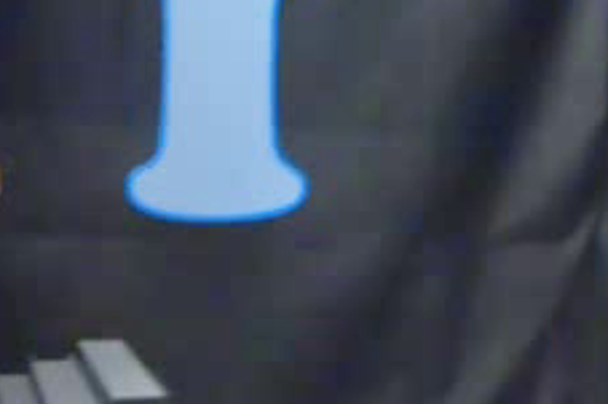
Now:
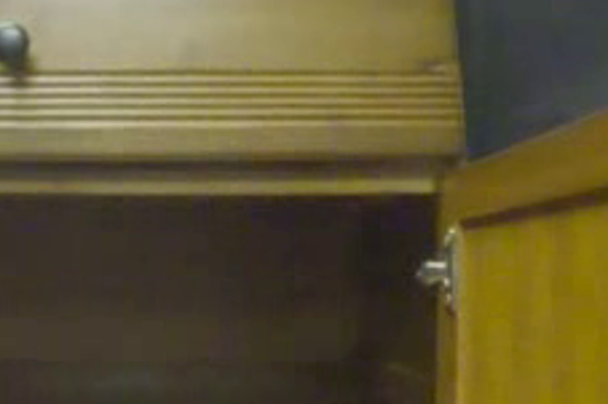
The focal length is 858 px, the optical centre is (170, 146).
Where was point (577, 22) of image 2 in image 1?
out of view
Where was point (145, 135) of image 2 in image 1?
out of view
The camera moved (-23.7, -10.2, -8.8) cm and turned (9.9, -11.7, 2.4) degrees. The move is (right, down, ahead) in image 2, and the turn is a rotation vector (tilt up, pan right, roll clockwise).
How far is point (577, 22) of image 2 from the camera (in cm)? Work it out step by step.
In image 1: out of view, so can't triangulate
Estimated depth ≈ 94.4 cm
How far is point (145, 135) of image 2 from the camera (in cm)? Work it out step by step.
In image 1: out of view, so can't triangulate
Estimated depth ≈ 50.8 cm
